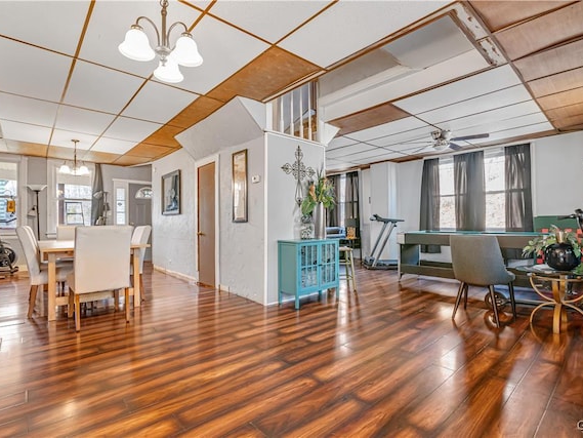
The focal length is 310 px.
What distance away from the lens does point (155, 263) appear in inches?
300

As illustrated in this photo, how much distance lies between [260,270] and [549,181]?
5.37m

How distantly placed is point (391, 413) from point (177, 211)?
5.71 metres

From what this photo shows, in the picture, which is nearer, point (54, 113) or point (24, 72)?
point (24, 72)

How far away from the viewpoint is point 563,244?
312cm

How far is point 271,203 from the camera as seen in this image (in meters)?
4.29

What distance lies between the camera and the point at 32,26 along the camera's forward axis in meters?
2.40

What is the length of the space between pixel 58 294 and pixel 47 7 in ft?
13.0

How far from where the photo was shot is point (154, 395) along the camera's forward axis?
1.98 metres

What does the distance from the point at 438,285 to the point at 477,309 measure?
1.49 metres

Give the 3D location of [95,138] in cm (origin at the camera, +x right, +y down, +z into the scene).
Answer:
(-355, -144, 560)

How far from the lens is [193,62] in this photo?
2.12 metres

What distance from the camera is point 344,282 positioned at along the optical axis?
18.9 feet

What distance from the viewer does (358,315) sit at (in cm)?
369

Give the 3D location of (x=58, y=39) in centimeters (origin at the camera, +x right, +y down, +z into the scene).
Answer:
(-194, -149, 257)

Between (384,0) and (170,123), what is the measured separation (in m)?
3.63

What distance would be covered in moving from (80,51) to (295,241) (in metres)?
2.96

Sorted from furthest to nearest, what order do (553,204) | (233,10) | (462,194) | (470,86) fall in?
(462,194)
(553,204)
(470,86)
(233,10)

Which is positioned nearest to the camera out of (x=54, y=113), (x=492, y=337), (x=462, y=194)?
(x=492, y=337)

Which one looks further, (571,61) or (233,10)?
(571,61)

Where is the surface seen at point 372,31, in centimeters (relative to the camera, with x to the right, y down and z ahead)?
(65, -151, 253)

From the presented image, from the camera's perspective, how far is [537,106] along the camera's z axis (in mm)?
4227

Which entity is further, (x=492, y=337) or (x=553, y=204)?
(x=553, y=204)
